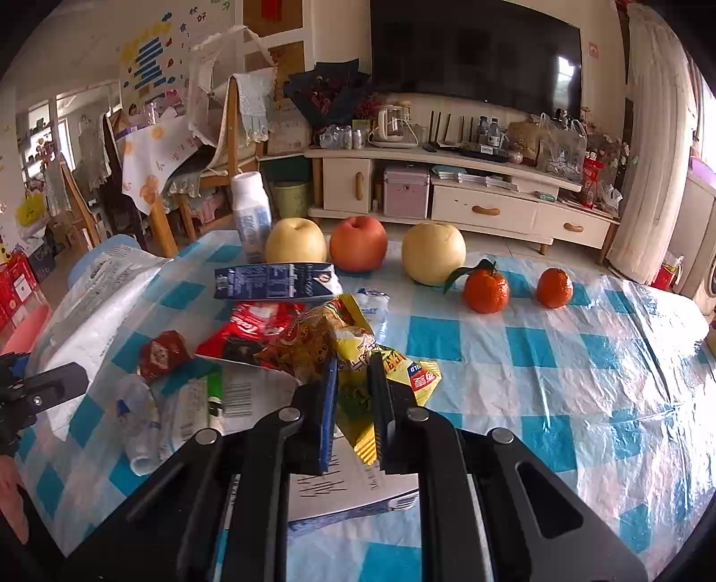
> Quick one: depth of the red wrapper at pixel (255, 327)? In cm, please. Return JSON.
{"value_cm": 23.9}
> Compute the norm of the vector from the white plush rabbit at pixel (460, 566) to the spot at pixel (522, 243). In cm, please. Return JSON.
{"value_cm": null}
> Find a blue carton and give the pixel. Return JSON.
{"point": [275, 280]}
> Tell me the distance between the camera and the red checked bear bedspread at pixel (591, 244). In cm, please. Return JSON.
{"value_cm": null}
